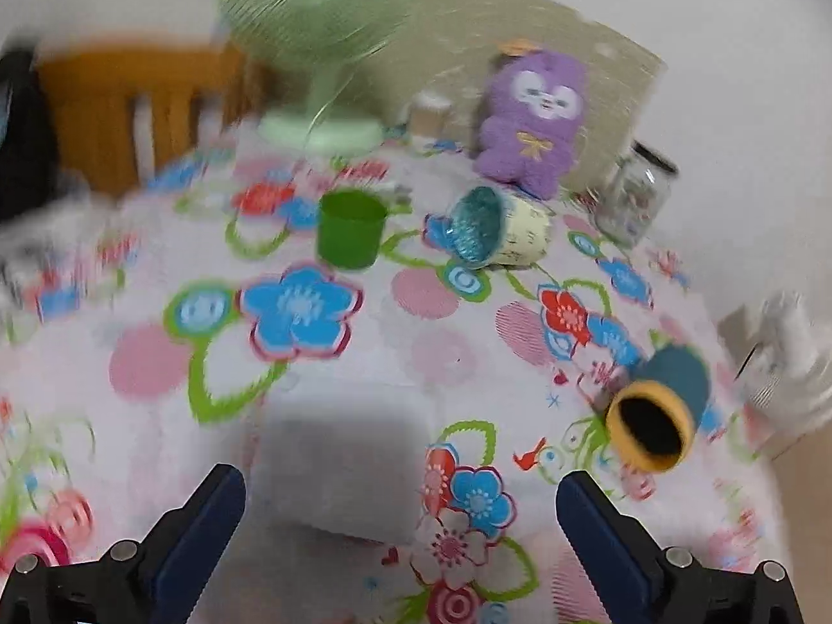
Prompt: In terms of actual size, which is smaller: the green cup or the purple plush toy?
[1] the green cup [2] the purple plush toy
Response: 1

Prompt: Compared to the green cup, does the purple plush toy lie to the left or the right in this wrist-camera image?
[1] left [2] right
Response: 2

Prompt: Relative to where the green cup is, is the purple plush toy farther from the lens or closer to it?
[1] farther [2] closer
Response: 1

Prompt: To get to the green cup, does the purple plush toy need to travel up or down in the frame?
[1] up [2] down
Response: 2

